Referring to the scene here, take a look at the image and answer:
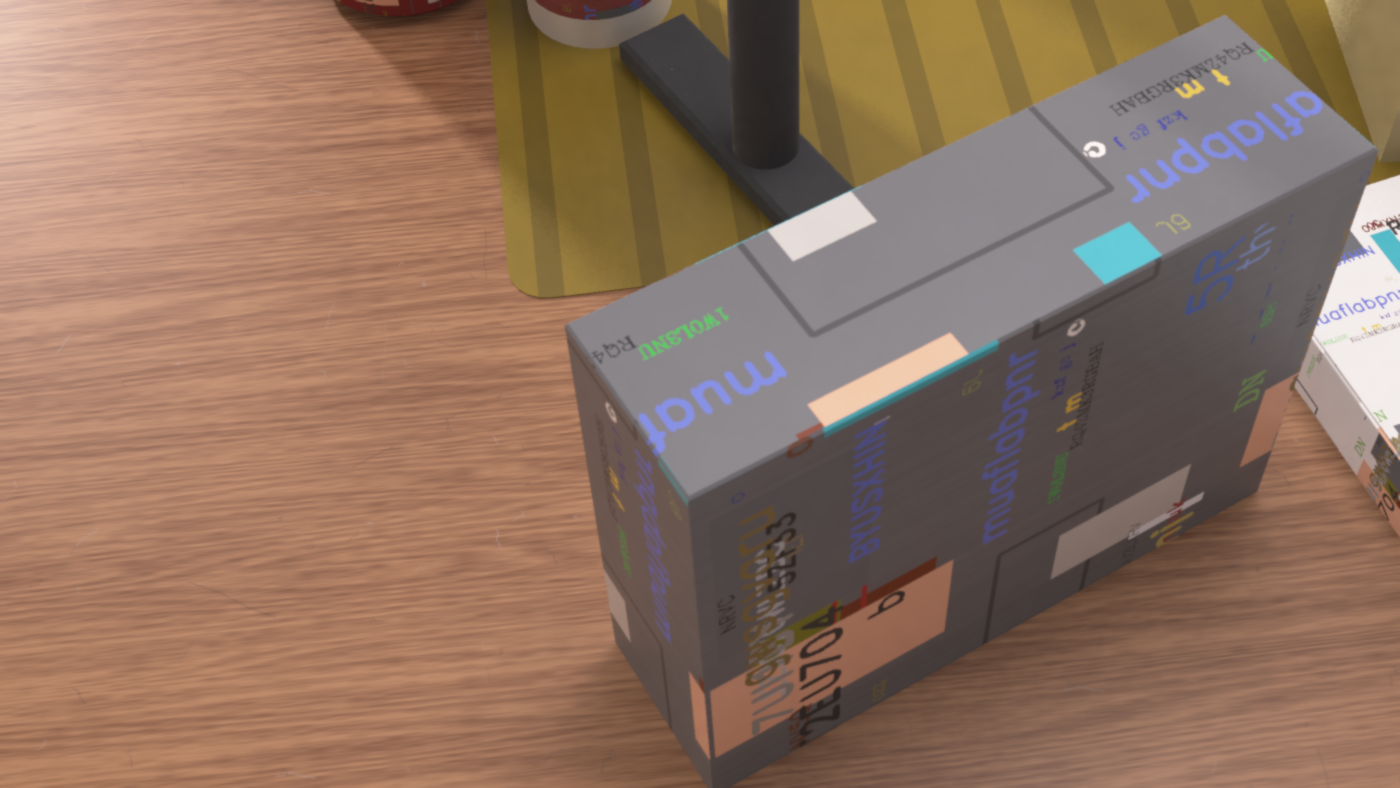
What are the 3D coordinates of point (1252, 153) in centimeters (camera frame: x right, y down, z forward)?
(14.2, -6.2, 47.9)

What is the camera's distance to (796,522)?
458 mm

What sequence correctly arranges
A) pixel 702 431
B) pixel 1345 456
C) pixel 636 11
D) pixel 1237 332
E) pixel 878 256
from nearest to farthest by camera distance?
pixel 702 431 < pixel 878 256 < pixel 1237 332 < pixel 1345 456 < pixel 636 11

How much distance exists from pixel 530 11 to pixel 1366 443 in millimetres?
363

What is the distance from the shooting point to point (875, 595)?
51.1 centimetres

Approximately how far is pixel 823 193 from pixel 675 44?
9.7 centimetres

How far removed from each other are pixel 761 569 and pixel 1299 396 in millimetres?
251

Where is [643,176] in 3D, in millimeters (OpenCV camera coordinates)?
(-21, -81, 701)

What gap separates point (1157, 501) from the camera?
56.8cm

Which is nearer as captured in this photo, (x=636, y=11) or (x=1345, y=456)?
(x=1345, y=456)

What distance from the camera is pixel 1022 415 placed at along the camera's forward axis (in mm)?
480

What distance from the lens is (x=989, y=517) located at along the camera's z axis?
20.22 inches

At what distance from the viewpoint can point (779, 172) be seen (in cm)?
68.3

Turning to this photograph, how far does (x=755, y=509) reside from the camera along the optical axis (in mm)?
443

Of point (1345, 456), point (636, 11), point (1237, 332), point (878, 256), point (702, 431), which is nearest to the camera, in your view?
point (702, 431)

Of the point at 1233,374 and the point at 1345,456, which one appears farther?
the point at 1345,456

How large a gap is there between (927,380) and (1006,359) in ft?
0.08

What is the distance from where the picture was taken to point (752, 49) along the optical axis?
2.090 ft

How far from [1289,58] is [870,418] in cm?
36.6

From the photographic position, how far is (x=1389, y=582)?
585 mm

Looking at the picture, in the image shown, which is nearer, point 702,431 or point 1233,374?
point 702,431

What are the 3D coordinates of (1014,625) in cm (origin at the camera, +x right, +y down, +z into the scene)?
(9.7, 7.2, 57.9)

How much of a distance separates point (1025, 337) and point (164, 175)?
39.0 cm
